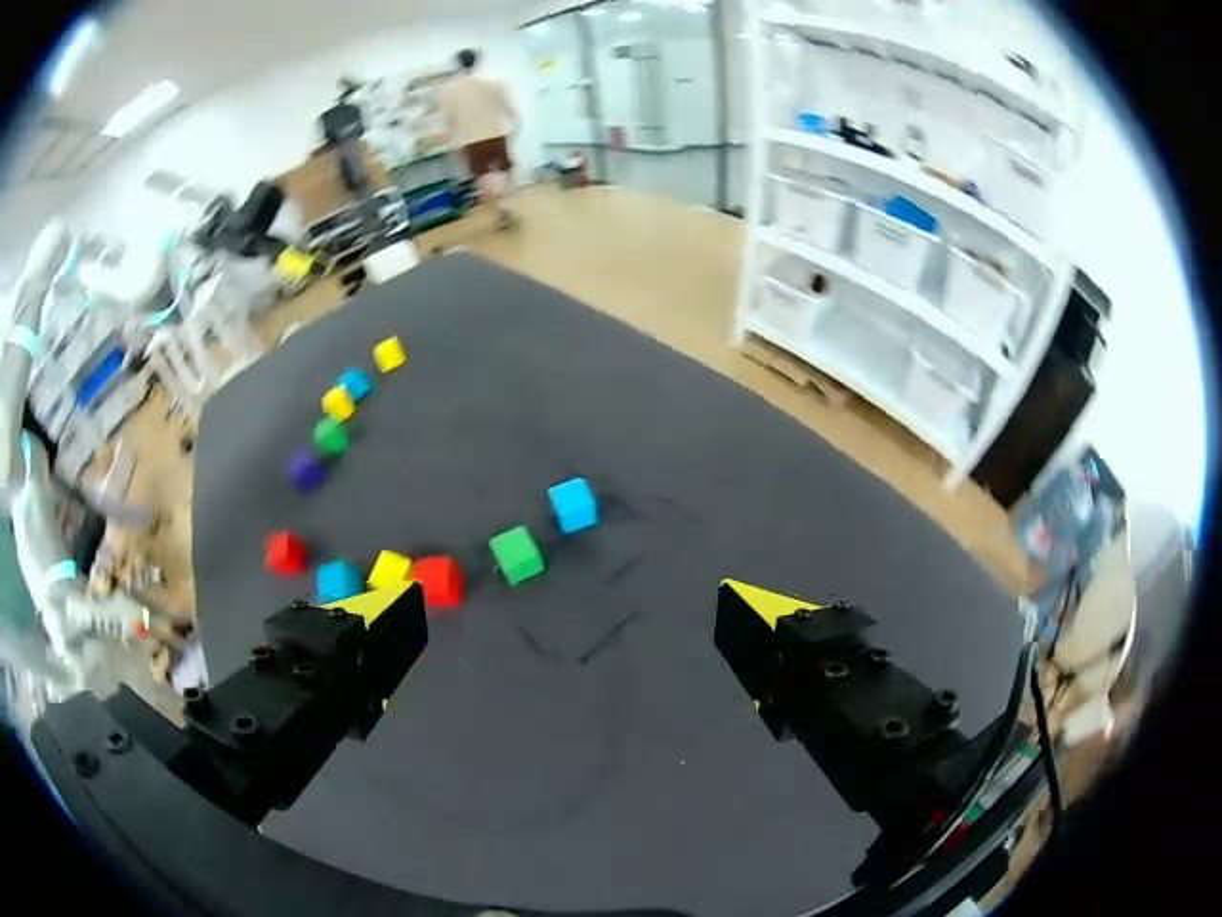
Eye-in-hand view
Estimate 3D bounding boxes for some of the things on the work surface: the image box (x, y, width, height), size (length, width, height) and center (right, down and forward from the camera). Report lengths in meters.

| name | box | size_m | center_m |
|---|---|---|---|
| green cube | [489, 525, 55, 61] | [0.033, 0.033, 0.030] | [-0.072, 0.079, 0.304] |
| blue cube | [548, 478, 50, 57] | [0.033, 0.032, 0.030] | [-0.030, 0.042, 0.333] |

